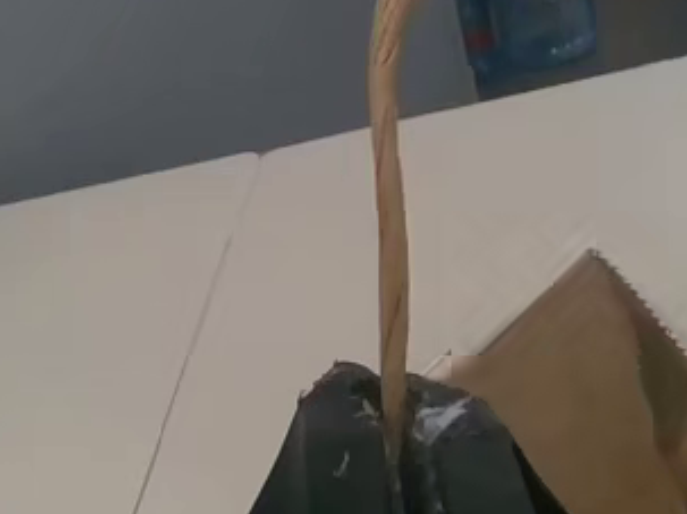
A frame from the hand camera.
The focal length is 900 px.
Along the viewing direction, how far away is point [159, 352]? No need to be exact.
18 inches
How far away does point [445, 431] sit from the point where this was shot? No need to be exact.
3 inches
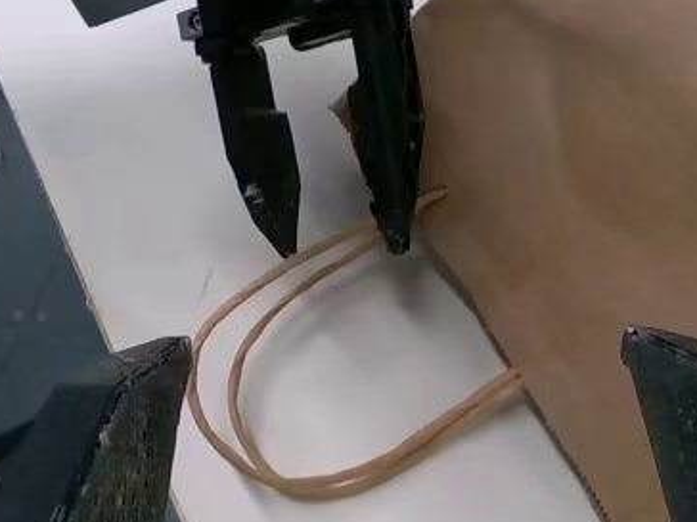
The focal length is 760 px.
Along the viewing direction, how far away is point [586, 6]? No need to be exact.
9 inches
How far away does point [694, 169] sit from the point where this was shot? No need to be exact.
8 inches
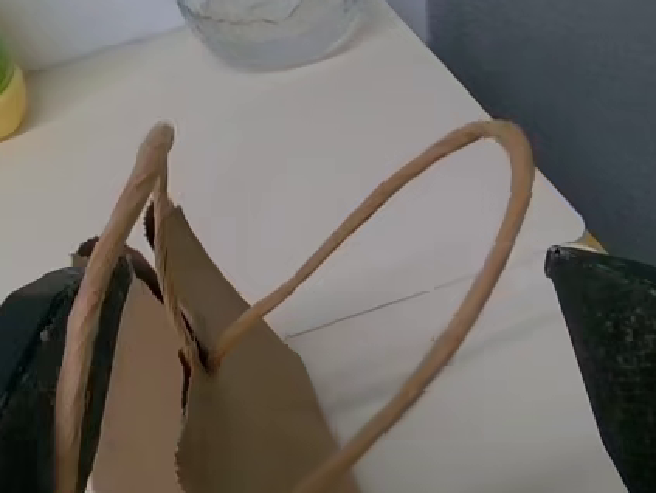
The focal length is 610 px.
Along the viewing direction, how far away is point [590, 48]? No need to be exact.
17 inches
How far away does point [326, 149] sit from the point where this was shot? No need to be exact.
16 inches
